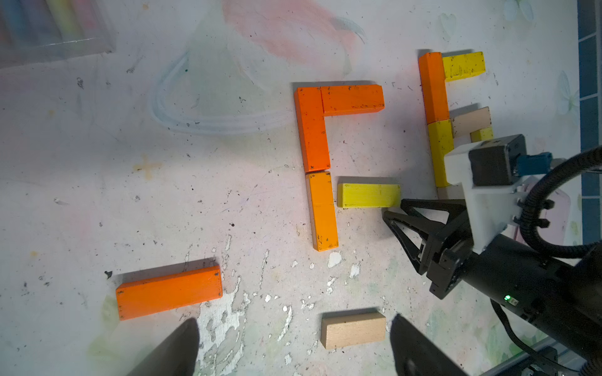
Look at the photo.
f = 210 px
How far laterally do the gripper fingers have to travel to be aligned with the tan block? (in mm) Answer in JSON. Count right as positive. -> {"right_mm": 75}
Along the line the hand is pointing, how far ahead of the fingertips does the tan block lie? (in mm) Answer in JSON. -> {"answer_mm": 106}
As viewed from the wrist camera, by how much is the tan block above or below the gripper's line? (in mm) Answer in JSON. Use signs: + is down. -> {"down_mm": 169}
